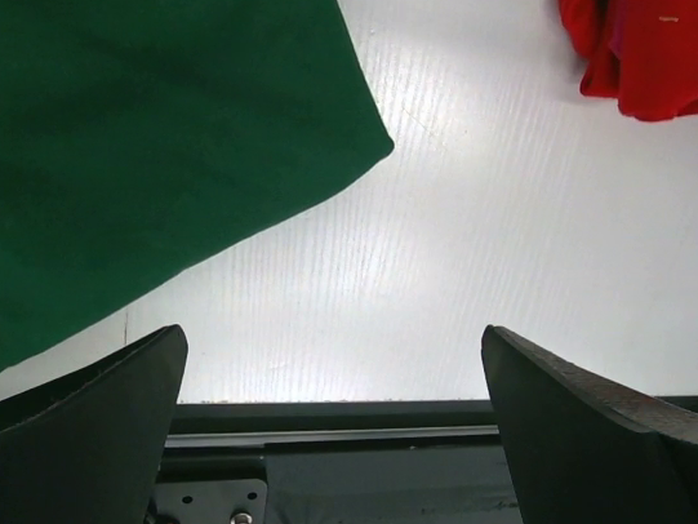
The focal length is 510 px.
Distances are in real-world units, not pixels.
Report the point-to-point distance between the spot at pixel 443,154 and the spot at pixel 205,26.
approx. 13.2 cm
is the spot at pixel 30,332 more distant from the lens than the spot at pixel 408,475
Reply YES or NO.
NO
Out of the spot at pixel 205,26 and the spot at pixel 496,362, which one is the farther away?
the spot at pixel 205,26
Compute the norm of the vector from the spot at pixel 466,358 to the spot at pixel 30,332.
approx. 24.6 cm
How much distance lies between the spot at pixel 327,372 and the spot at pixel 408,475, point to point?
approx. 11.1 cm
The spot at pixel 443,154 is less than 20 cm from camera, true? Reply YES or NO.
NO
